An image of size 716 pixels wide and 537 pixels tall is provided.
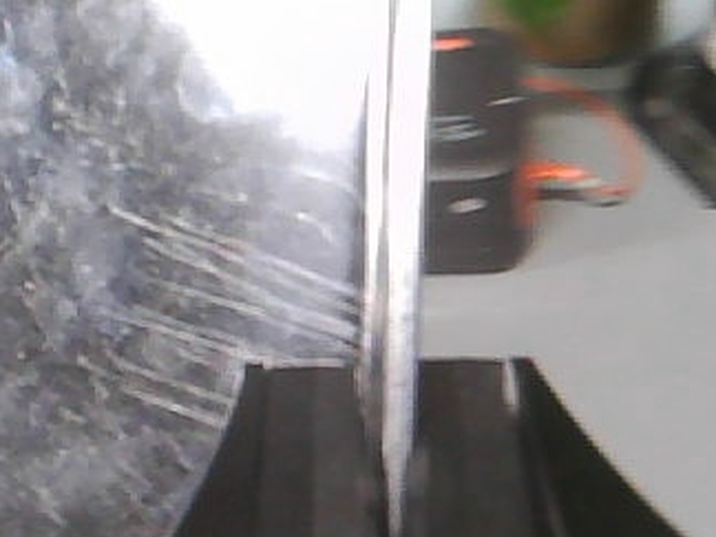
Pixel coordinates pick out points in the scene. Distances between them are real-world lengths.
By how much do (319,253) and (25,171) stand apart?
5.9cm

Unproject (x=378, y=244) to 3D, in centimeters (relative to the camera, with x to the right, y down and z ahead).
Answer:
(0.3, -0.4, 17.1)

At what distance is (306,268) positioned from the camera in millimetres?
182

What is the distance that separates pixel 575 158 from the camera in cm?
141.9

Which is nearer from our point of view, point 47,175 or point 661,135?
point 47,175

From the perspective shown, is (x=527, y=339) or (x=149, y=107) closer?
(x=149, y=107)

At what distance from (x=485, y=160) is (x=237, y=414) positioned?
0.91 meters

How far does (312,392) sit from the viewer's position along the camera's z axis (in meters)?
0.12

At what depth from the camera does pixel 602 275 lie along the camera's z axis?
1332 mm

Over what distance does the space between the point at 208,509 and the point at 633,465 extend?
1174 mm

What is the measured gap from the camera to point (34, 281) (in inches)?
7.76

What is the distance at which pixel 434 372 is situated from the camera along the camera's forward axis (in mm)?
122

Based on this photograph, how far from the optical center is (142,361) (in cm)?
18.9

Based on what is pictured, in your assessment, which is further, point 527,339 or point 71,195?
point 527,339

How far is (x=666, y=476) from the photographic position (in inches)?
47.60

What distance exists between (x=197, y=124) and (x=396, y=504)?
103mm

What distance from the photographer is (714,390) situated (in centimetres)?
124.2

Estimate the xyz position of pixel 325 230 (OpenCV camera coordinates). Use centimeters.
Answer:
(-0.5, -0.6, 18.3)

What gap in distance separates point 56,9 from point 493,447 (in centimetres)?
13.4

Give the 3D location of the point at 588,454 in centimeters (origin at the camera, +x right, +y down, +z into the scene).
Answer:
(2.2, 1.7, 10.7)

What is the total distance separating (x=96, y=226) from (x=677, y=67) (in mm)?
1372
